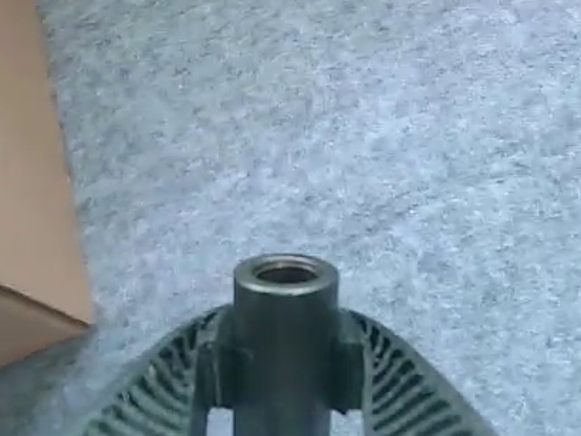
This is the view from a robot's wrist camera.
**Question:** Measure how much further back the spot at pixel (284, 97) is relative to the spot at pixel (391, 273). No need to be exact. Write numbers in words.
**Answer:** Five centimetres.

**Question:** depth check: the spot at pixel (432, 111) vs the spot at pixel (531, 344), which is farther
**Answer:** The spot at pixel (432, 111).

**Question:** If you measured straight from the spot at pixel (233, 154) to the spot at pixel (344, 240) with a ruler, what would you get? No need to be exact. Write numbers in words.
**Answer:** Six centimetres.

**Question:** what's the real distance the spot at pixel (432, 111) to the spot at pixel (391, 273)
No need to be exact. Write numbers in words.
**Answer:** Seven centimetres.

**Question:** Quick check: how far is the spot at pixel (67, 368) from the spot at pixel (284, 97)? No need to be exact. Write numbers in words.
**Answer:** Thirteen centimetres.

